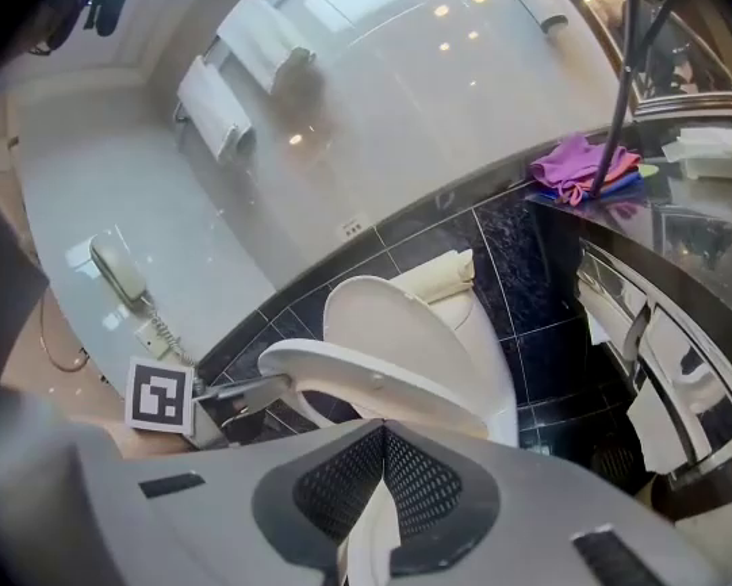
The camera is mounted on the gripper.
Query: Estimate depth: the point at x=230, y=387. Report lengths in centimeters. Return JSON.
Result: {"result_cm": 20.9}
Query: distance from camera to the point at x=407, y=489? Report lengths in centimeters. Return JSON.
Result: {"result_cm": 6.9}
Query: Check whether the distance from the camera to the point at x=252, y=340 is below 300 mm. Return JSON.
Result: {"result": false}
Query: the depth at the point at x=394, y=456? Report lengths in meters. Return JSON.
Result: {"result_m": 0.082}
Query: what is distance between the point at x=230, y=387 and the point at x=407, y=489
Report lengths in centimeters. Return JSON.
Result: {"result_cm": 23.1}
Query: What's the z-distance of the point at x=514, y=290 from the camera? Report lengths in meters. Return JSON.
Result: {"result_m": 0.463}
